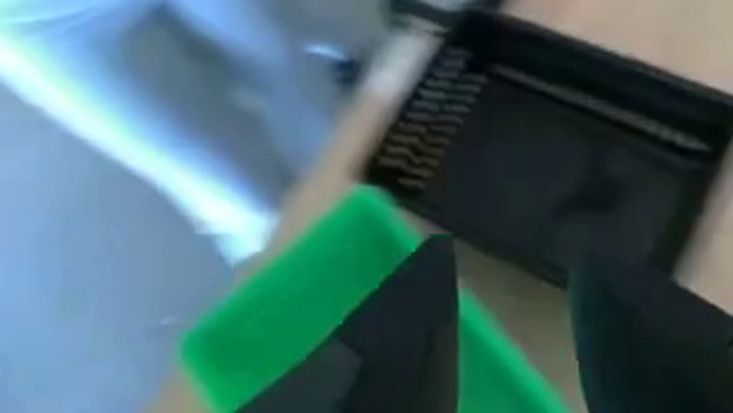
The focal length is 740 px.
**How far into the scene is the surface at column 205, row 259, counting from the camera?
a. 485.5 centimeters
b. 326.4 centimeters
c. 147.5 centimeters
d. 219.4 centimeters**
c. 147.5 centimeters

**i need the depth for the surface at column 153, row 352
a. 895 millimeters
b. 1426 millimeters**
b. 1426 millimeters

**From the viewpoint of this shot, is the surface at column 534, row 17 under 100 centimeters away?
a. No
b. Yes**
b. Yes

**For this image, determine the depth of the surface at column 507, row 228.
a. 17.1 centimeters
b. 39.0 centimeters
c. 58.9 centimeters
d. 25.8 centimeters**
b. 39.0 centimeters

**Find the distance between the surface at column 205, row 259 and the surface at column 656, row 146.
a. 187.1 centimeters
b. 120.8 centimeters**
b. 120.8 centimeters

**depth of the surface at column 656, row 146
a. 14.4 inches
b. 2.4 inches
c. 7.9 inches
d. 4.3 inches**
a. 14.4 inches

